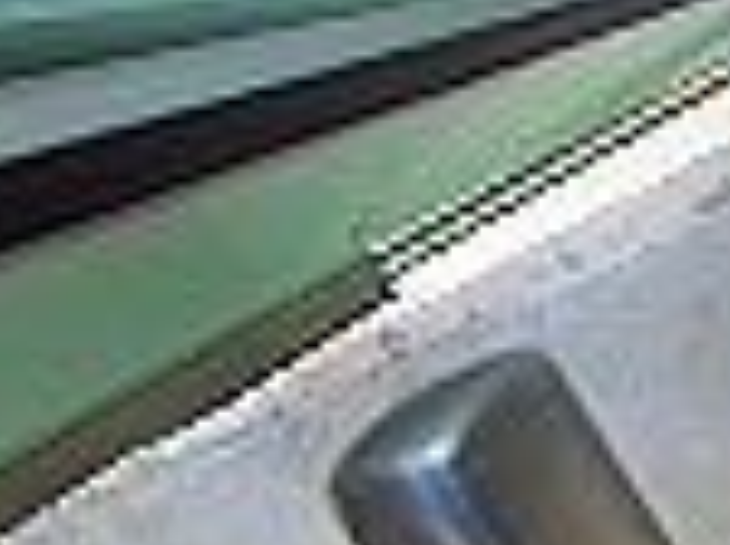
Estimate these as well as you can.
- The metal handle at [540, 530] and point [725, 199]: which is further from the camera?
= point [725, 199]
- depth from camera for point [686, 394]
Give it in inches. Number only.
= 46.3
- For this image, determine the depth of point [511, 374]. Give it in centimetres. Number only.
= 15.1
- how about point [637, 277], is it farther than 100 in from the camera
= No
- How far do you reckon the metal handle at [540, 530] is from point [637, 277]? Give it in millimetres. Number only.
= 1073
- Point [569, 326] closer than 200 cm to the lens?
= Yes
